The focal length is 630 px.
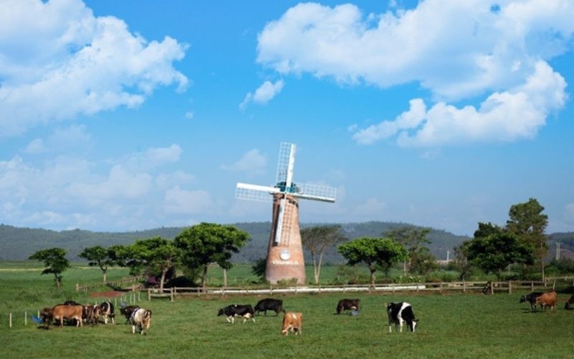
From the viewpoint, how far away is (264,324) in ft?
98.5

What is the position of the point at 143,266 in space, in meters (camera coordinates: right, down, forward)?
(-14.77, 9.00, 64.56)

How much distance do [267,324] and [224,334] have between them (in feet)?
13.4

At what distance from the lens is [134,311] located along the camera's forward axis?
92.3ft

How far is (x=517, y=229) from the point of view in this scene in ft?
247

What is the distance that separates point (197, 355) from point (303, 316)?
13.2 meters

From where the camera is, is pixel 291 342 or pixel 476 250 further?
pixel 476 250

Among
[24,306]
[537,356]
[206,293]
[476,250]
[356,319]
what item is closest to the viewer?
[537,356]

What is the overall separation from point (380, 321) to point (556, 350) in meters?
10.3

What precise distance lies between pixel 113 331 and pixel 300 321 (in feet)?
28.9

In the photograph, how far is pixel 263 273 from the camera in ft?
212

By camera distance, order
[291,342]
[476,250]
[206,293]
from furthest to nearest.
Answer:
[476,250] > [206,293] > [291,342]

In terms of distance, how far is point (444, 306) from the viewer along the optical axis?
38.1m

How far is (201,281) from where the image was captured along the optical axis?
222 feet

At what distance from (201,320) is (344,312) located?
27.3ft

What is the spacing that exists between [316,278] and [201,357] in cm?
5322

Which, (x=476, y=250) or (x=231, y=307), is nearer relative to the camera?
(x=231, y=307)

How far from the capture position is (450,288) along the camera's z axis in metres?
50.5

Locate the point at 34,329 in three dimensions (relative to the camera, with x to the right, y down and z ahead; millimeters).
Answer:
(-11646, 6941, 28891)

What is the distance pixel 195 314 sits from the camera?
35719 mm

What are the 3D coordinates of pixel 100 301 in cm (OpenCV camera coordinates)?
(-1285, 836, 4300)

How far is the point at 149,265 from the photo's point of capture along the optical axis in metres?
59.4
